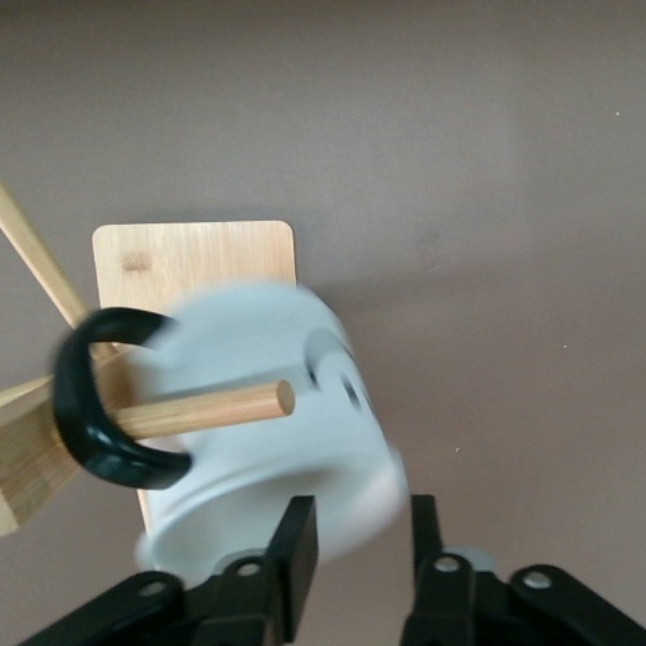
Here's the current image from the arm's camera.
The straight-line distance between the gripper tips and the black loop handle is 8.1 cm.
